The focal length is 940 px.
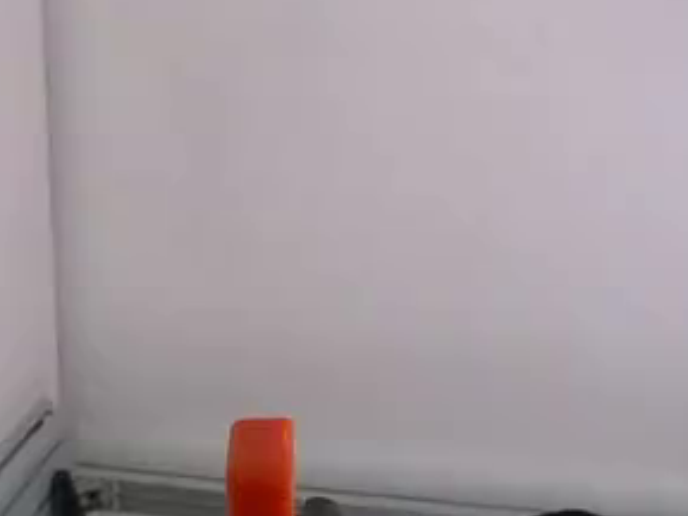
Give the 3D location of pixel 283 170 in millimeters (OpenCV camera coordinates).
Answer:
(-61, -86, 916)

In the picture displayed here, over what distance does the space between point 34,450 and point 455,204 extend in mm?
464

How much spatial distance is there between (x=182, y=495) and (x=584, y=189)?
1.656 feet

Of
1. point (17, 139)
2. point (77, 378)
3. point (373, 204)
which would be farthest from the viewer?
point (77, 378)

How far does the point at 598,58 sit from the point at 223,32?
0.350 metres

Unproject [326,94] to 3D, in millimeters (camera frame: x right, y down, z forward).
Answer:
(-18, -157, 891)

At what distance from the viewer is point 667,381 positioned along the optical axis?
0.943 m

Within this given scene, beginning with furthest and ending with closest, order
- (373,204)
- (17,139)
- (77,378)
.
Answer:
(77,378)
(373,204)
(17,139)

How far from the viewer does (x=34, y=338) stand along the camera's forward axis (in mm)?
926

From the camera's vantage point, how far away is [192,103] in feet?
2.970

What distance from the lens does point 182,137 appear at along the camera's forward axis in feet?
3.004

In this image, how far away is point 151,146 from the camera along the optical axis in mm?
921

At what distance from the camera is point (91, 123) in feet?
3.015

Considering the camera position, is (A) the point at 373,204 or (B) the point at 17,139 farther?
(A) the point at 373,204

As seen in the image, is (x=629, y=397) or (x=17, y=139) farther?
(x=629, y=397)

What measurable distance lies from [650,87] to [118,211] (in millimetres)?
528

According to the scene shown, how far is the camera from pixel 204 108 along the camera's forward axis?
0.905 meters

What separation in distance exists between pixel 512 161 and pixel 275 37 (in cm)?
25.4

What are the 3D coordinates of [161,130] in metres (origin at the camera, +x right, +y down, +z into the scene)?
(-0.182, -0.127, 0.915)

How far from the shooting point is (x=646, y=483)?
3.209 feet

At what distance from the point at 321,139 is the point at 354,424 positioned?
303 mm

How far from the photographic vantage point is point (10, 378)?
87.1 centimetres

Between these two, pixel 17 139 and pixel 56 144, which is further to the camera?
pixel 56 144
